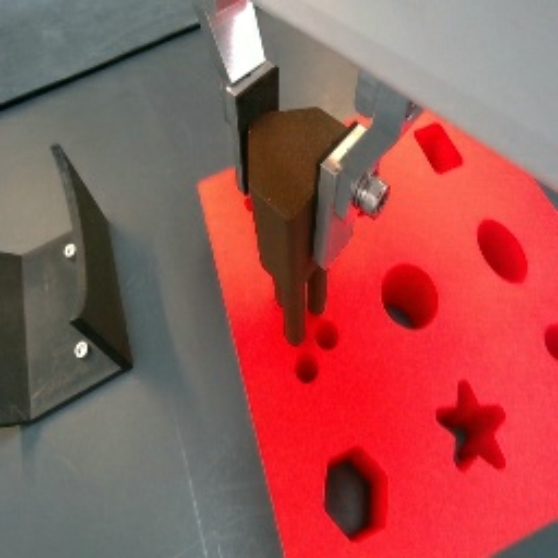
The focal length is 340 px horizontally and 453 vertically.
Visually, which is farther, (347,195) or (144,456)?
(144,456)

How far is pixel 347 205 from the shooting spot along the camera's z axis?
119mm

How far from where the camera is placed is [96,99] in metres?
0.38

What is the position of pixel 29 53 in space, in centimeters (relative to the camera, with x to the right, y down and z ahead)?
(-27.7, -19.2, 38.3)

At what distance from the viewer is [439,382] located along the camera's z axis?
0.20 m

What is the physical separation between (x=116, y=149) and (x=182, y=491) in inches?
10.34

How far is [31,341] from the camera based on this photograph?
0.889 ft

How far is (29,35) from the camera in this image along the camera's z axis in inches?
14.95

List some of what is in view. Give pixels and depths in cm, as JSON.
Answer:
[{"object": "red board", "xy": [426, 382], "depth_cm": 19.6}, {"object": "star", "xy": [467, 423], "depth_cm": 21.6}, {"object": "hexagon", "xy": [349, 491], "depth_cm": 22.4}]

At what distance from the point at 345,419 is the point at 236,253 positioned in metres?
0.11

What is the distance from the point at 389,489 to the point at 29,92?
47.4cm

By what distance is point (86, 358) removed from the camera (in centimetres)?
26.3

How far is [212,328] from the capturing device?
0.894 feet

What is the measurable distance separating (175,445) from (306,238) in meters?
0.17

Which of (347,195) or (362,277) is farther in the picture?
(362,277)

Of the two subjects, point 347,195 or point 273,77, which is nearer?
point 347,195

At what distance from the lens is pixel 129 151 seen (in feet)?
1.15

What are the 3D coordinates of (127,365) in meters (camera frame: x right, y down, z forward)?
(-0.111, 0.050, 0.259)
